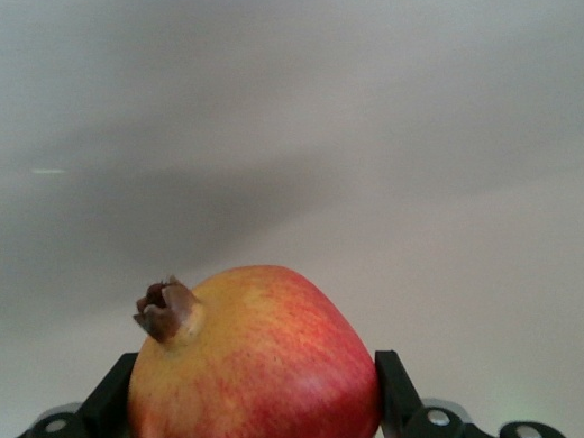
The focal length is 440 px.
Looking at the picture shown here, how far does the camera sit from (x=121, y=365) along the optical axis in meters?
0.14

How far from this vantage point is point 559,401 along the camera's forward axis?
425 mm

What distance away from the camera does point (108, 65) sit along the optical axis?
9.17 inches

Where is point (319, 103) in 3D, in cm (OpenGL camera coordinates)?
(1.6, 6.6, -24.7)

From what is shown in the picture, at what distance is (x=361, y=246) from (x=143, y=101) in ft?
0.56

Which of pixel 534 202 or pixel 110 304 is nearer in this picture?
pixel 534 202

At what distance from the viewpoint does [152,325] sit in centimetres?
12.3

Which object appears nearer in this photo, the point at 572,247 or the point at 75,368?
the point at 572,247

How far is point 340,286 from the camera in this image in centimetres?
33.1

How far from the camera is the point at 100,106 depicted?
0.25 meters

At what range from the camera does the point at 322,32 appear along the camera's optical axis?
224mm

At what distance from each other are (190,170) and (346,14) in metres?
0.13

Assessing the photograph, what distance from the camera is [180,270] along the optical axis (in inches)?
12.56

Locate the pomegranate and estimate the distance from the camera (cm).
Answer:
[253, 372], 11.4 cm

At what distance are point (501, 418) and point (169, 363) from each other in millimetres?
433

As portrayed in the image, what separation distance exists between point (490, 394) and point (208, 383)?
389 mm

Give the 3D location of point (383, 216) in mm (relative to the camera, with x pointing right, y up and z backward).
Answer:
(62, 2, -294)

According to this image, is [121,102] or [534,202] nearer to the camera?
[121,102]
